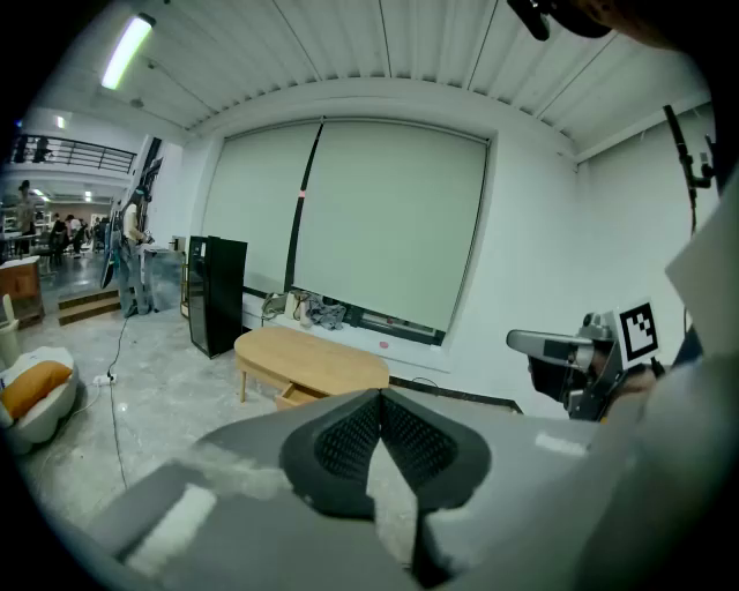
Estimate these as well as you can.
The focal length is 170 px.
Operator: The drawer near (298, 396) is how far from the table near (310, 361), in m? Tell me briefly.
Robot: The real-world distance between the table near (310, 361) and the drawer near (298, 396) is approximately 0.202 m.
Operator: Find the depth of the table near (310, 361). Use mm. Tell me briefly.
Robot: In this image, the depth of the table near (310, 361) is roughly 932 mm.
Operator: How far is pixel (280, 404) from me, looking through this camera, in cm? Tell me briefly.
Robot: The distance between the lens and pixel (280, 404) is 67.4 cm.
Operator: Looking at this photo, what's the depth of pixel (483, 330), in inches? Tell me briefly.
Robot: Pixel (483, 330) appears at a camera distance of 50.8 in.
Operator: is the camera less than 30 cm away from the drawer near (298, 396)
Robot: nope
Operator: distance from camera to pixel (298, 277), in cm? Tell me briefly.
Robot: The camera is separated from pixel (298, 277) by 176.3 cm.
